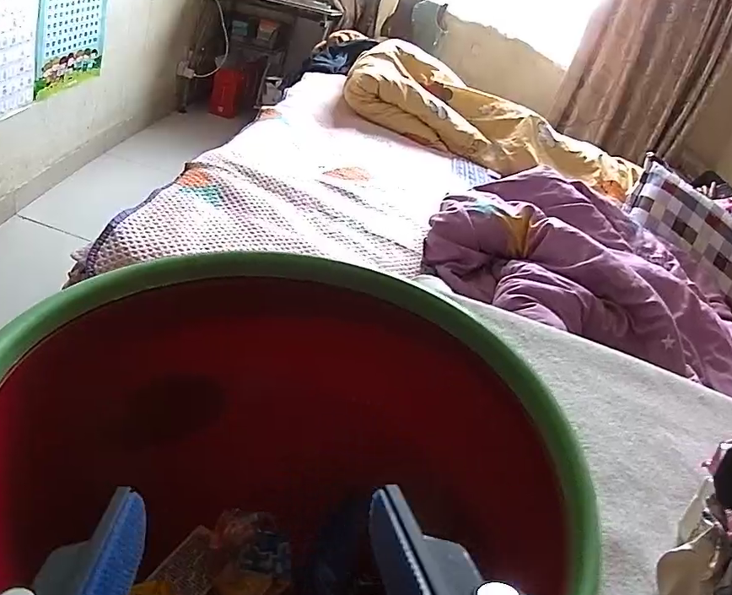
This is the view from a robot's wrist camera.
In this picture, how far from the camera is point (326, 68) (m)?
2.140 m

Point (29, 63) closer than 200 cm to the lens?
yes

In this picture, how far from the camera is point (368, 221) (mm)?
1147 mm

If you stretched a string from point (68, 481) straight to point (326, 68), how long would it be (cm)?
222.7 cm

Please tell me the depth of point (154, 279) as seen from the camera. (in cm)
21.9 cm

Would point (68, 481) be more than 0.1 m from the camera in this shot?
yes

